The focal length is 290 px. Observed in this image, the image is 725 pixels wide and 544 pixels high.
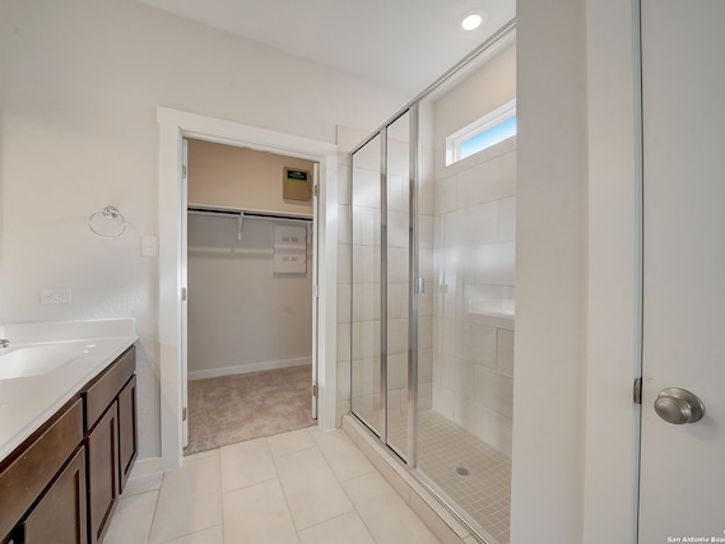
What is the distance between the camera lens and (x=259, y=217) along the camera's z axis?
331 cm

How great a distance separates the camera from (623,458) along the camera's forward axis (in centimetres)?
68

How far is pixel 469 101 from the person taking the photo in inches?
85.1

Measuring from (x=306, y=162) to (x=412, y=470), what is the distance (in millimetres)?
3273

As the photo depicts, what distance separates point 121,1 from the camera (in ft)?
5.61

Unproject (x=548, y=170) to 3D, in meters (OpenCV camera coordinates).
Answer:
(0.55, -0.30, 0.84)

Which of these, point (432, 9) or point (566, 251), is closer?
point (566, 251)

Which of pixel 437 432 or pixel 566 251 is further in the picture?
pixel 437 432

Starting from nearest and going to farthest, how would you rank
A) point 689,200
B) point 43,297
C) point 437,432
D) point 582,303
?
1. point 689,200
2. point 582,303
3. point 43,297
4. point 437,432

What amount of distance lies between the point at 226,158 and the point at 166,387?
95.0 inches

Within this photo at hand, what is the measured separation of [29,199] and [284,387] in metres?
2.35

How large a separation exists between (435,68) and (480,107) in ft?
1.66

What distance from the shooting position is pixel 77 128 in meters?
1.63

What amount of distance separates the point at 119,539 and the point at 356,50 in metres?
3.05

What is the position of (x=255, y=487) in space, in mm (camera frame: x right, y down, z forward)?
(-599, 1214, 1656)

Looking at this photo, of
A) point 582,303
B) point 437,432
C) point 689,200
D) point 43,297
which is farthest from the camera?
point 437,432

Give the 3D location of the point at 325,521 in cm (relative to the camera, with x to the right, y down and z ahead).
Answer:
(-18, 123, 143)

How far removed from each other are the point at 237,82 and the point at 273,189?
4.95 feet

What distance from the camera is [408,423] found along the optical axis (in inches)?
69.5

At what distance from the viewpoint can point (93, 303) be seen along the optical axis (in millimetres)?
1686

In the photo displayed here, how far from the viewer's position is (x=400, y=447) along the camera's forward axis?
5.96 ft

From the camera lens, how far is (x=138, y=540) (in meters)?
1.34

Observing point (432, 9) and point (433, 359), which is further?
point (433, 359)
